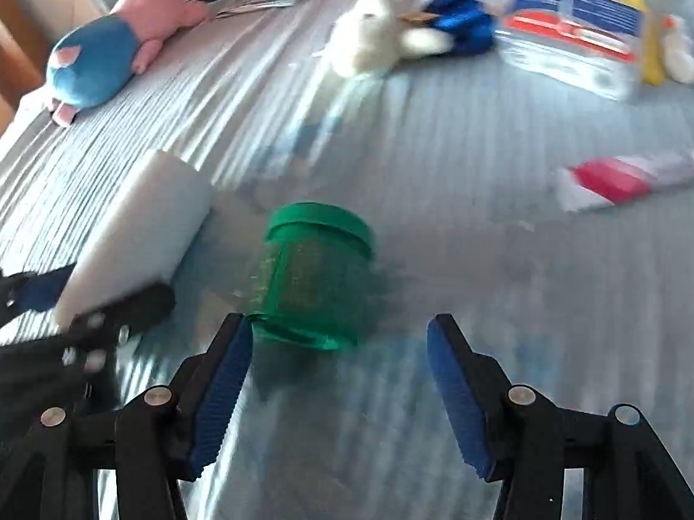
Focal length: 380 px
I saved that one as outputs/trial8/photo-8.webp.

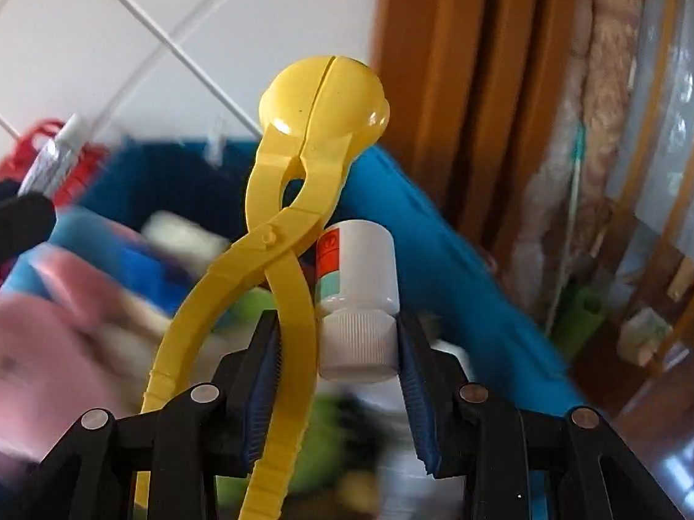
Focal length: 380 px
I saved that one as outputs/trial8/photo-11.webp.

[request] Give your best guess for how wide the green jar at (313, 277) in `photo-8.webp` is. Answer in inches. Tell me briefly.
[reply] The physical width of the green jar at (313, 277) in `photo-8.webp` comes out to 1.5 inches.
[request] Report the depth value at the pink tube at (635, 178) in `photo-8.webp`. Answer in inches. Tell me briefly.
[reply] The pink tube at (635, 178) in `photo-8.webp` lies at roughly 5.1 inches from the camera.
